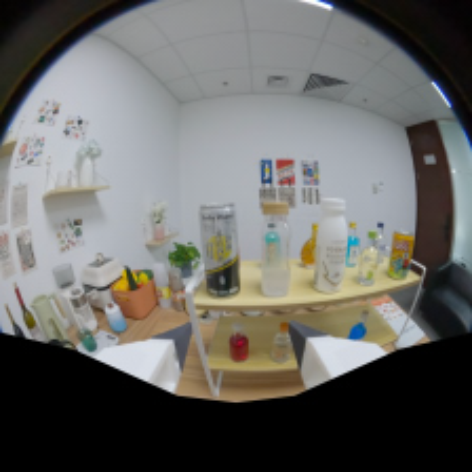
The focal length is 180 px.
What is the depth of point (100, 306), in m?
0.656
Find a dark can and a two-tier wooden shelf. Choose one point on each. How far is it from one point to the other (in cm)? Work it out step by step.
Dark can: pixel (220, 251), depth ≈ 25.9 cm
Two-tier wooden shelf: pixel (306, 298), depth ≈ 26.0 cm
Difference across the image ≈ 15.1 cm
Depth difference = 26.0 - 25.9 = 0.1 cm
Total distance = sqrt(difference across the image^2 + depth difference^2) = sqrt(15.1^2 + 0.1^2) = 15.1 cm
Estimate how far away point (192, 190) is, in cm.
207.4
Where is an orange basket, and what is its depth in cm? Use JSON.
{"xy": [135, 296], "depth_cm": 64.3}
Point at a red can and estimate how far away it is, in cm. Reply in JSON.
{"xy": [239, 346], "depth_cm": 30.8}
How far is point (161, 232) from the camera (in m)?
1.448
